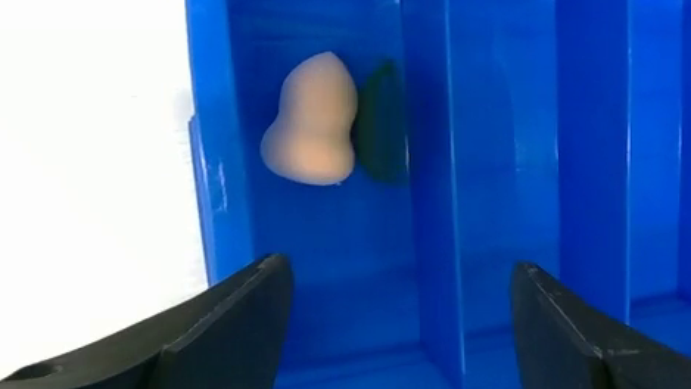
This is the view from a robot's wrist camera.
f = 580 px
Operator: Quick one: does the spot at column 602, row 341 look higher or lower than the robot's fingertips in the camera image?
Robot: The spot at column 602, row 341 is lower in the camera image.
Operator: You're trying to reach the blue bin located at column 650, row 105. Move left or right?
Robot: The answer is right.
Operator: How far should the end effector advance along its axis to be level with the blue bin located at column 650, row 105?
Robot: 16.7 centimetres.
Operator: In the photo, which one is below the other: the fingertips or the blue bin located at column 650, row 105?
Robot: The fingertips appear below the blue bin located at column 650, row 105 in the photo.
